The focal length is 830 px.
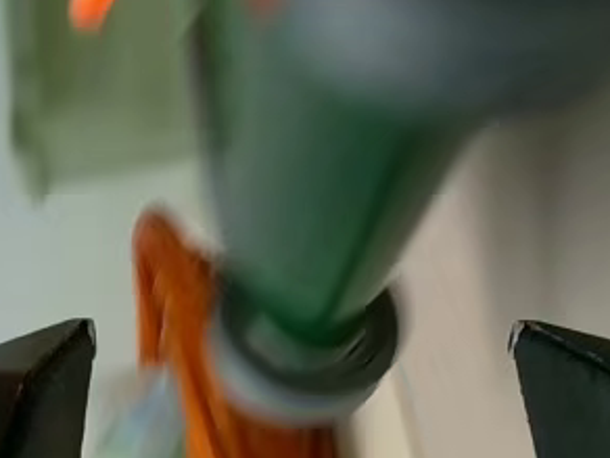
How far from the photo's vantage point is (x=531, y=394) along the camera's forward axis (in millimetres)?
102

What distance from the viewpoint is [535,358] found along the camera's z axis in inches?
3.97

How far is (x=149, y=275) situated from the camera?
0.37m

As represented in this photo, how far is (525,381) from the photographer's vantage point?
10.4cm

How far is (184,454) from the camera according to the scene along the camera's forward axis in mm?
326

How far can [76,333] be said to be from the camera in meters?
0.09
